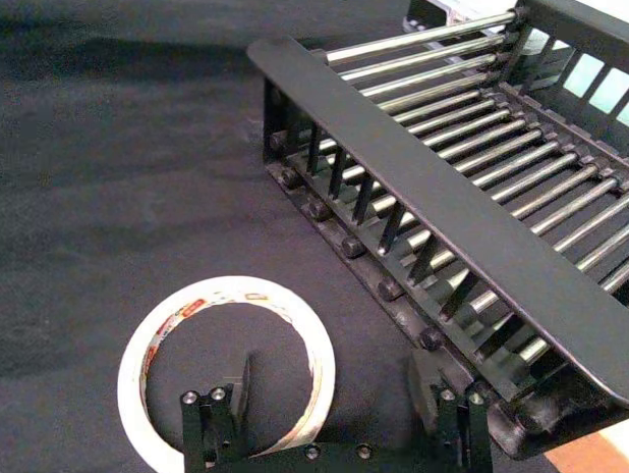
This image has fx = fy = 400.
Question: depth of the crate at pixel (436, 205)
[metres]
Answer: Depth: 0.138 m.

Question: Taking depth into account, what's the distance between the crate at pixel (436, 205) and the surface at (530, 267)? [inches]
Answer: Approximately 1.4 in.

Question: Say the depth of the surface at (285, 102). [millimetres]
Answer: About 229 mm.

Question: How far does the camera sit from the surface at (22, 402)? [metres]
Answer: Its depth is about 0.164 m.

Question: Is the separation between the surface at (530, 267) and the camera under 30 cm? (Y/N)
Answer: Y.

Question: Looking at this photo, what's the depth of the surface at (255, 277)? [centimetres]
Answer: About 21.5 cm.

